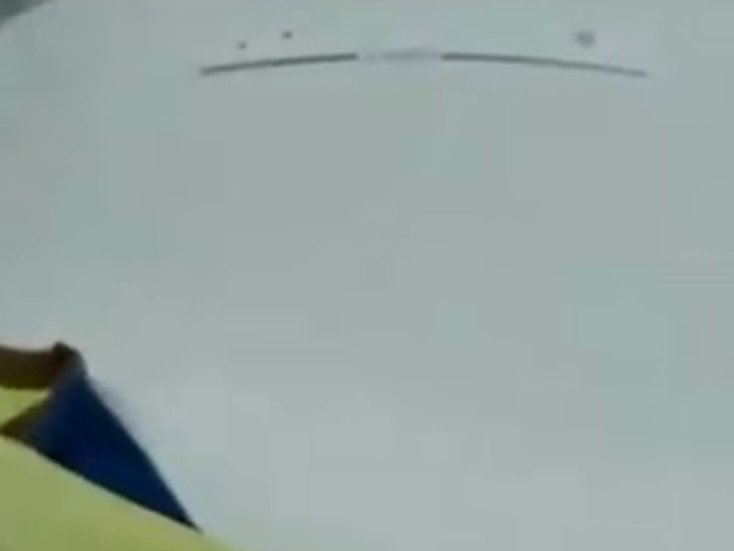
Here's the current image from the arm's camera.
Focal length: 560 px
Estimate depth: the spot at pixel column 178, row 390.
Approx. 7.2 inches
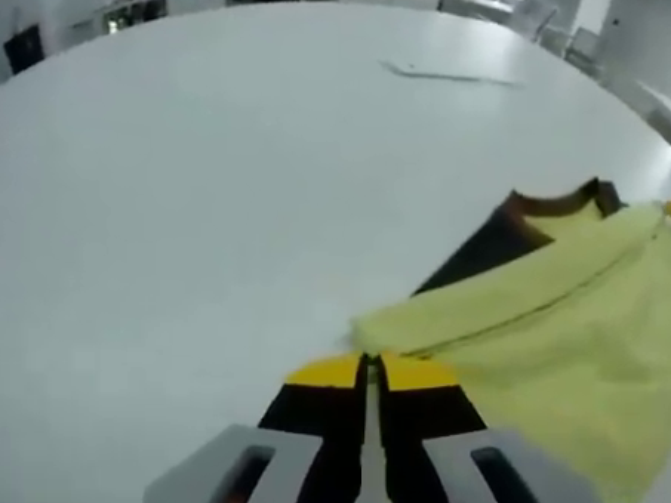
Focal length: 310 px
Estimate depth: the spot at pixel column 505, row 283.
Approx. 5.8 inches
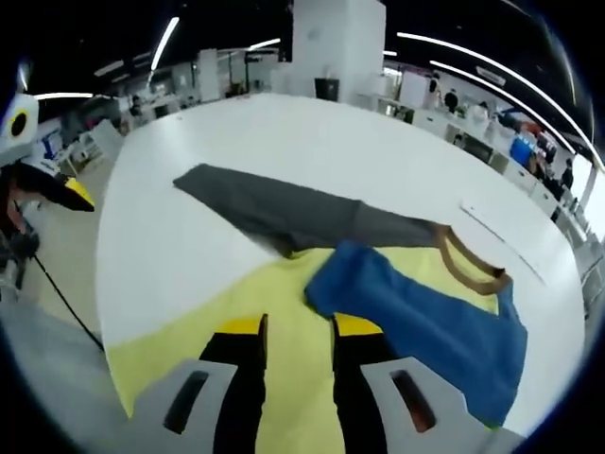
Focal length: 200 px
Estimate depth: the spot at pixel column 295, row 308.
Approx. 6.8 inches
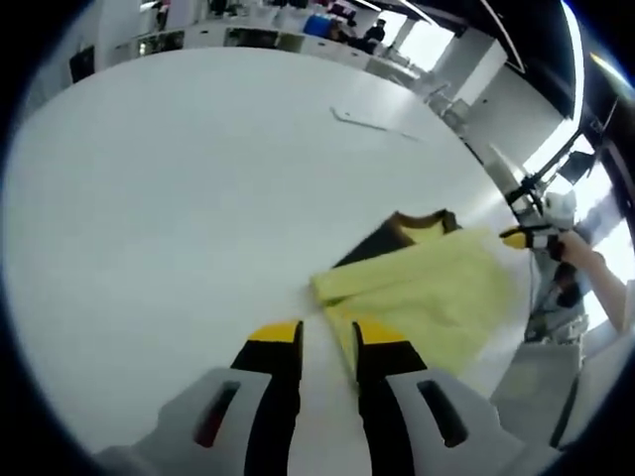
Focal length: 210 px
Estimate depth: the spot at pixel column 301, row 303.
Approx. 6.8 inches
